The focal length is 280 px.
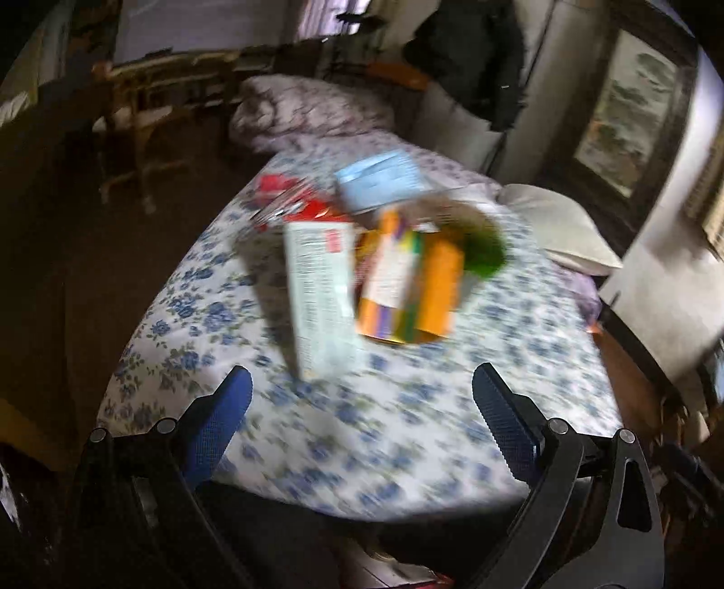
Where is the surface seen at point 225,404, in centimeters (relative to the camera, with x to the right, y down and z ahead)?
(-4.7, 3.9, 8.2)

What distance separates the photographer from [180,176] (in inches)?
48.65

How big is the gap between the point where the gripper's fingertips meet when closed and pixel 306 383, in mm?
63

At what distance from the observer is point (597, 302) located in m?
0.474

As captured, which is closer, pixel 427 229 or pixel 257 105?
pixel 427 229

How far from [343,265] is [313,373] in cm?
7.2

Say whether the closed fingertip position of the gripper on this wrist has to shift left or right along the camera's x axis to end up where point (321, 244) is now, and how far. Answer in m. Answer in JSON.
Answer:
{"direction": "left", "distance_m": 0.026}

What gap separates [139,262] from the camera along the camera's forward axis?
0.799m

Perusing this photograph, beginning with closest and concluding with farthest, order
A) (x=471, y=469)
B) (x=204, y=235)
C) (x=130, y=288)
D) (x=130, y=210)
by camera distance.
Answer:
(x=471, y=469)
(x=204, y=235)
(x=130, y=288)
(x=130, y=210)

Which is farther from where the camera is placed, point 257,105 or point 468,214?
point 257,105

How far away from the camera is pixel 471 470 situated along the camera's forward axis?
150 mm

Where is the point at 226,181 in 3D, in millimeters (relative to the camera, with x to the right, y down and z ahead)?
(-730, -583, 1291)

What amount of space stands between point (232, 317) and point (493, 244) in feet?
0.690

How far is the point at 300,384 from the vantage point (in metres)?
0.172

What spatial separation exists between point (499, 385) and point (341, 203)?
0.168 meters

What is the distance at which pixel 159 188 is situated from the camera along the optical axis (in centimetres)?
111.7

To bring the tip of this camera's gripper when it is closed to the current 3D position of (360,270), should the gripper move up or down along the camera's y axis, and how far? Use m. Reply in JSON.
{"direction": "up", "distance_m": 0.049}

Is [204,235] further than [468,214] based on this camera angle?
Yes

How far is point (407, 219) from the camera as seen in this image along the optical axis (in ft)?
0.743

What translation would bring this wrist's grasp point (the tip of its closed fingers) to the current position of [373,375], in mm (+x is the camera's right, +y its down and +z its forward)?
(7, 25, 59)

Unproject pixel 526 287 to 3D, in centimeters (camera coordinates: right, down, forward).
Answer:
(20.8, -0.2, 31.3)

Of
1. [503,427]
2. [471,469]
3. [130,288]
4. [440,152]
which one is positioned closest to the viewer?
[503,427]

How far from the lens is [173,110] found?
930 millimetres

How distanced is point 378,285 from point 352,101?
4.672 feet

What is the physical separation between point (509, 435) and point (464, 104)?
1330mm

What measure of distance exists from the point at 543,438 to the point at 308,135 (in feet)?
4.200

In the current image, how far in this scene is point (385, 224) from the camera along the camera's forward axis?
215 mm
